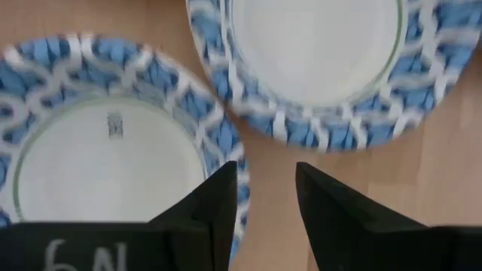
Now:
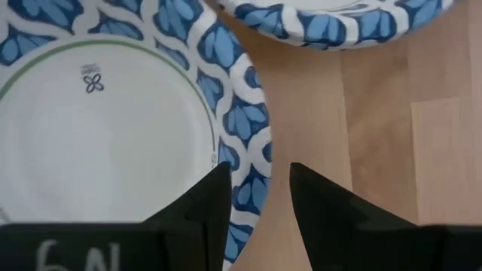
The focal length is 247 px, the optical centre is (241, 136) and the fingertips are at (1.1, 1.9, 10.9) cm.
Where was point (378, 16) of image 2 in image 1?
[345, 132]
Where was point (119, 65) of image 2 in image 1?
[139, 118]
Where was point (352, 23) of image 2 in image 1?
[325, 135]
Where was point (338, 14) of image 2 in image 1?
[316, 126]
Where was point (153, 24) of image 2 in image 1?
[174, 102]
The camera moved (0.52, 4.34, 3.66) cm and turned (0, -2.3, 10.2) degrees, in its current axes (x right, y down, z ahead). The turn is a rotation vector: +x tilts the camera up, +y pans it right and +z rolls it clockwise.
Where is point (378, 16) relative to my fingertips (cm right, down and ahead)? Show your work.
Match in image 1: (345, 132)
Lens distortion: small
With the camera's turn undone = (345, 132) rotated by (0, 2.3, -10.2) degrees = (354, 112)
Parallax in y = 112 - 16 = 96 px
Pixels from centre = 112 - 136 = -24 px
Depth = (focal length * move down - pixels from centre * move ahead) / parallax = (247 * 4.34 - (-24) * 3.66) / 96 = (1071.98 - (-87.84)) / 96 = 1159.82 / 96 = 12.1 cm
Right of the camera ~ 6.8 cm
Down from the camera ~ -6.0 cm
From the fingertips = (right, down, depth) - fingertips = (6.8, -6.0, 12.1) - (1.1, 1.9, 10.9) = (5.7, -7.9, 1.2) cm
Is that point where the fingertips would close? no
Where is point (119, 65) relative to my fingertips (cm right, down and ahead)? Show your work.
Match in image 1: (139, 118)
Lens distortion: small
With the camera's turn undone = (139, 118) rotated by (0, 2.3, -10.2) degrees = (149, 135)
Parallax in y = 135 - 65 = 70 px
Pixels from centre = 135 - 136 = -1 px
Depth = (focal length * move down - pixels from centre * move ahead) / parallax = (247 * 4.34 - (-1) * 3.66) / 70 = (1071.98 - (-3.66)) / 70 = 1075.64 / 70 = 15.4 cm
Right of the camera = (x - centre x) * depth / focal length = (119 - 241) * 15.4 / 247 = -7.6 cm
Down from the camera = (y - centre y) * depth / focal length = (65 - 136) * 15.4 / 247 = -4.4 cm
From the fingertips = (right, down, depth) - fingertips = (-7.6, -4.4, 15.4) - (1.1, 1.9, 10.9) = (-8.7, -6.3, 4.5) cm
Is that point where the fingertips would close? no
